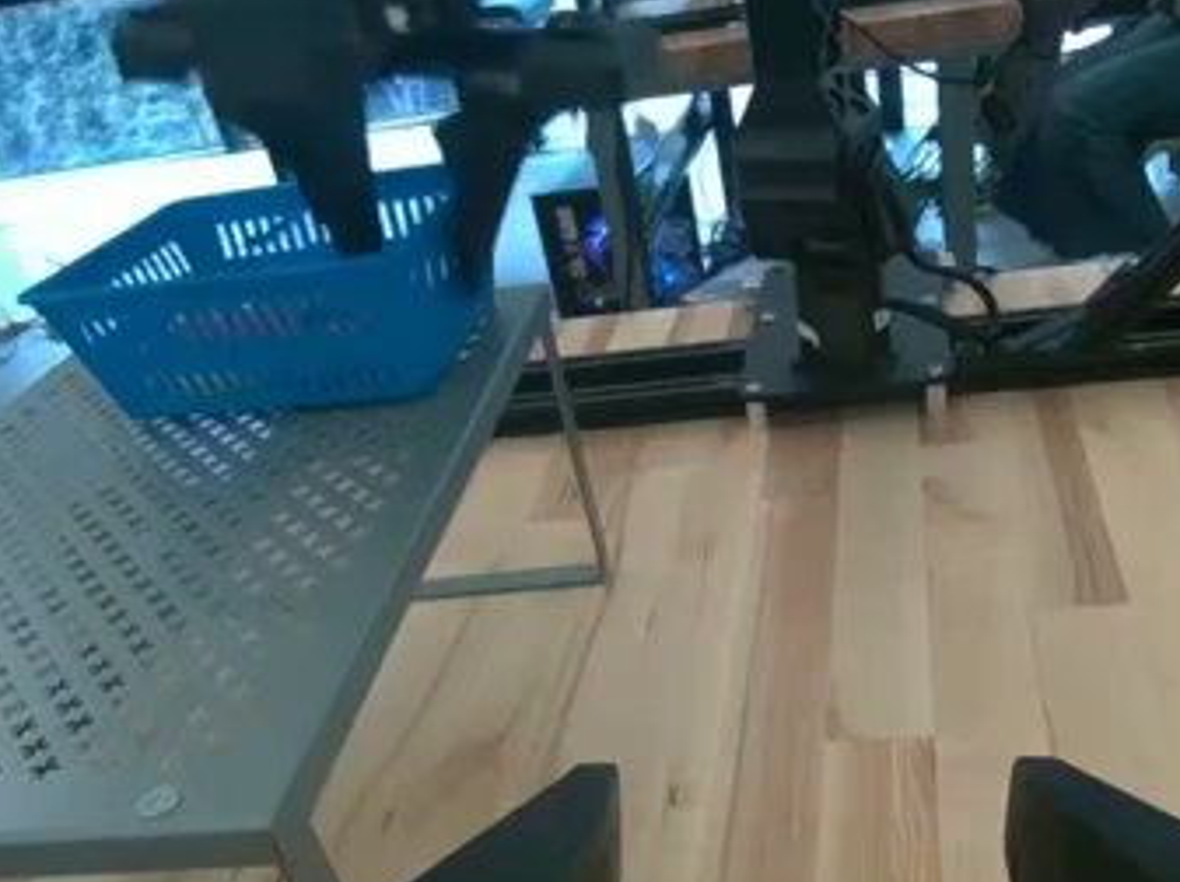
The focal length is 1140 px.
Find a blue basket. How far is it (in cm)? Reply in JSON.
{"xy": [215, 309], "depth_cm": 39.7}
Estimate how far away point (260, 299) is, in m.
0.392
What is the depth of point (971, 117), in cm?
177.1
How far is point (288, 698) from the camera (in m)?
0.277
